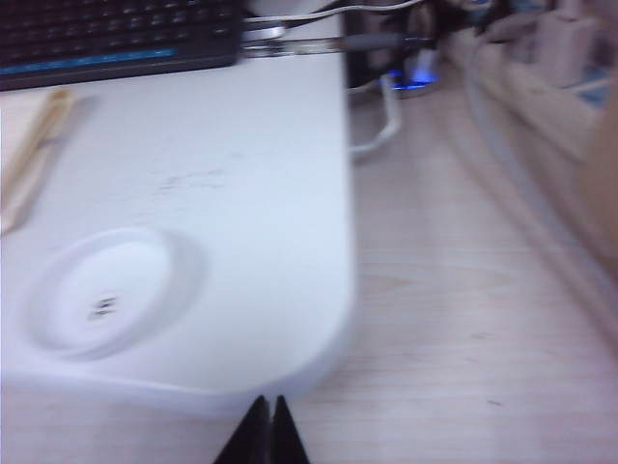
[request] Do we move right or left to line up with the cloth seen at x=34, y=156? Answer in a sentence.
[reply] The cloth seen at x=34, y=156 is positioned to the gripper's left.
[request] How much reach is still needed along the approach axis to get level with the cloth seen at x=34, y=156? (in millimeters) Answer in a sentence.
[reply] Looking down the gripper's axis, the fingertips are behind the cloth seen at x=34, y=156 by 197 mm.
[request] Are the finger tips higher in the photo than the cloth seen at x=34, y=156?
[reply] No.
